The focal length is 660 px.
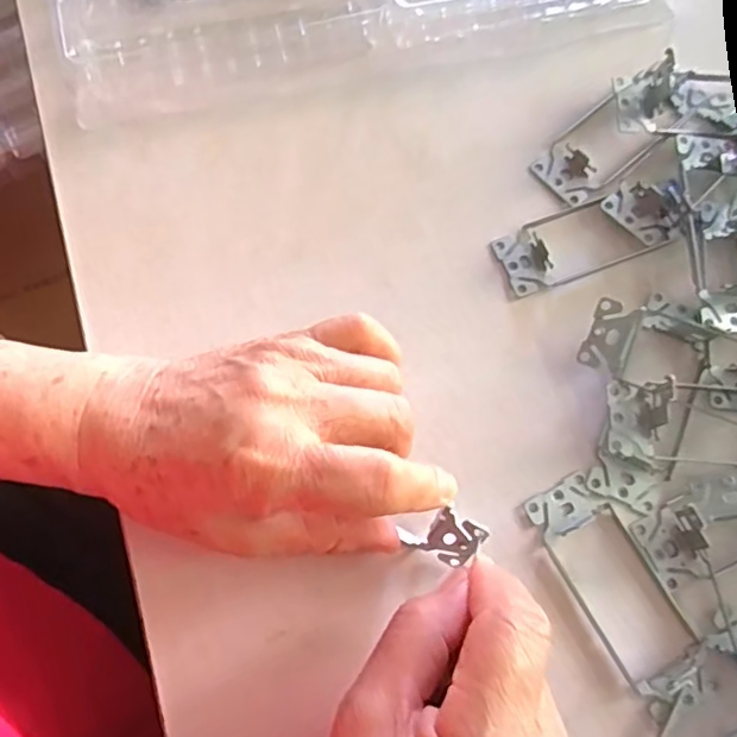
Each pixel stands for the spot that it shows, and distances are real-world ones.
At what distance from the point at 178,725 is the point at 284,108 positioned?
0.30 meters

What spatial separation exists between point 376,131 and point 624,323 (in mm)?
163

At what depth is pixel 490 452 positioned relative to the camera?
309 millimetres

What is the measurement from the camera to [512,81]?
0.36 m

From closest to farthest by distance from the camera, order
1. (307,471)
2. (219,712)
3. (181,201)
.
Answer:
(307,471), (219,712), (181,201)

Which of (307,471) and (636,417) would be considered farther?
(636,417)

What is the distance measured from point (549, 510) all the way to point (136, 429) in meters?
0.18

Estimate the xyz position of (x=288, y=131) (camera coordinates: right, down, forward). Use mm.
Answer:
(-43, -126, 352)

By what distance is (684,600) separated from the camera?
291 mm

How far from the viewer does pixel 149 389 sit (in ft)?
0.88

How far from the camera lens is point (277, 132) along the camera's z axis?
35.2cm

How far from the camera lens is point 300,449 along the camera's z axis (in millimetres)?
236

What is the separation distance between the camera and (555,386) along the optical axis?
319mm

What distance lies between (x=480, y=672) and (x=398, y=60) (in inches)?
12.22

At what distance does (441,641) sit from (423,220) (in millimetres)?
202

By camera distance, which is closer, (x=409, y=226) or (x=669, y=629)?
(x=669, y=629)

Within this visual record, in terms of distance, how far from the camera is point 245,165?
347 millimetres

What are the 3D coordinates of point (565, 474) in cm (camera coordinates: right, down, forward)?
(9.0, 4.9, 30.5)

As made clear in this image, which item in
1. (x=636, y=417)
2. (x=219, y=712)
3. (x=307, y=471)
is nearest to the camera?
(x=307, y=471)

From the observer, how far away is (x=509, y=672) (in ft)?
0.66

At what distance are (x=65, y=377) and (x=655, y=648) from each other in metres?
0.28

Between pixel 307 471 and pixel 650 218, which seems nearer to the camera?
pixel 307 471

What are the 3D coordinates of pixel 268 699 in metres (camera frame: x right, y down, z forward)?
(-0.042, 0.138, 0.278)
